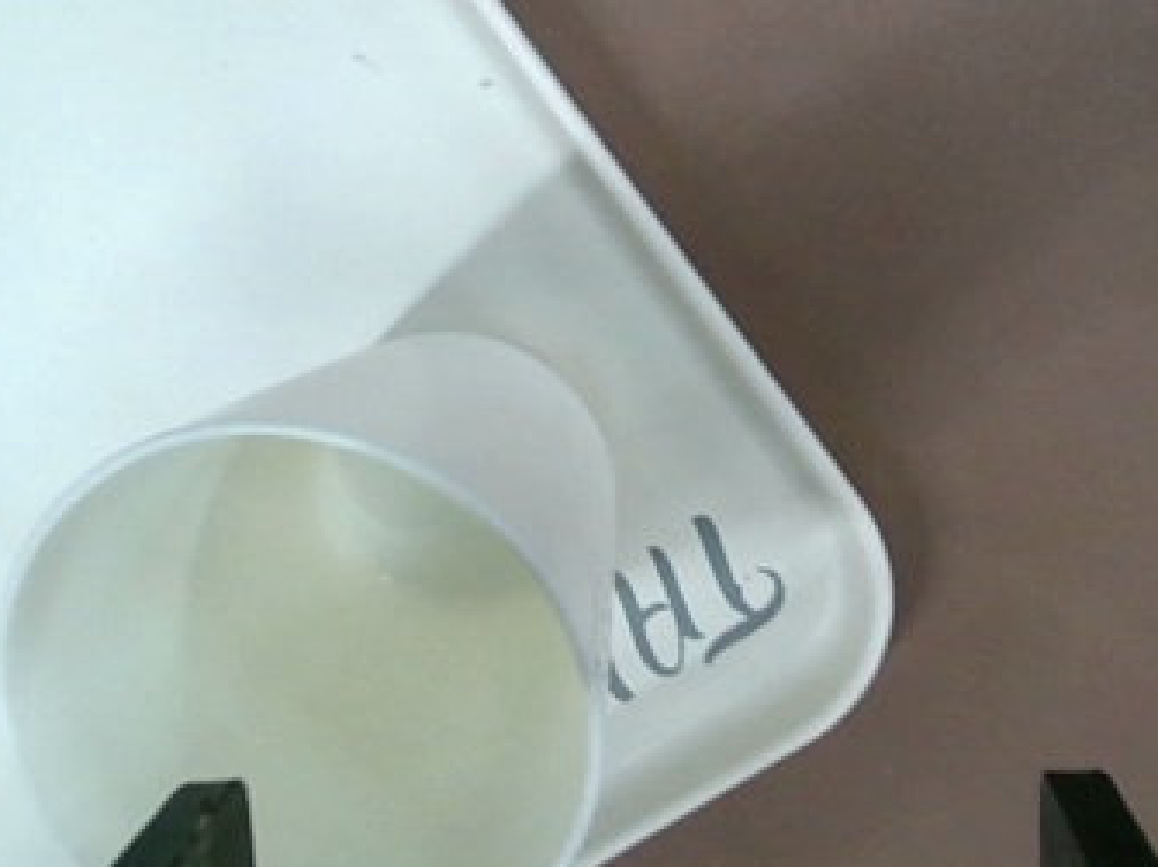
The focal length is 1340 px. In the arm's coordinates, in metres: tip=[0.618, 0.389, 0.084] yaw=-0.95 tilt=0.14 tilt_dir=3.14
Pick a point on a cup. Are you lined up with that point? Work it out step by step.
Cup: pixel (330, 595)
Spot straight below the gripper: (706, 539)
Offset right in the image: about -0.062 m
Offset up in the image: about -0.002 m
Image right, in the arm's axes = (cos(yaw), sin(yaw)) = (cos(-0.95), sin(-0.95)) = (0.582, -0.813)
Image up, in the arm's axes = (-sin(yaw), cos(yaw)) = (0.813, 0.582)
Move = offset right * image right + offset up * image up = -0.062 * (0.582, -0.813) + (-0.002) * (0.813, 0.582) = (-0.038, 0.049) m
Target = tip + move = (0.618, 0.389) + (-0.038, 0.049) = (0.580, 0.438) m
Distance to move = sqrt((-0.038)^2 + 0.049^2) = 0.062 m
Lined up (within 0.02 m)? 0.062 >= 0.02, so no
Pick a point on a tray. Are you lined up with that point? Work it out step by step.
Tray: pixel (84, 98)
Spot straight below the gripper: (706, 539)
Offset right in the image: about -0.106 m
Offset up in the image: about 0.079 m
Image right, in the arm's axes = (cos(yaw), sin(yaw)) = (cos(-0.95), sin(-0.95)) = (0.582, -0.813)
Image up, in the arm's axes = (-sin(yaw), cos(yaw)) = (0.813, 0.582)
Move = offset right * image right + offset up * image up = -0.106 * (0.582, -0.813) + 0.079 * (0.813, 0.582) = (0.003, 0.132) m
Target = tip + move = (0.618, 0.389) + (0.003, 0.132) = (0.621, 0.521) m
Distance to move = sqrt(0.003^2 + 0.132^2) = 0.132 m
Lined up (within 0.02 m)? 0.132 >= 0.02, so no
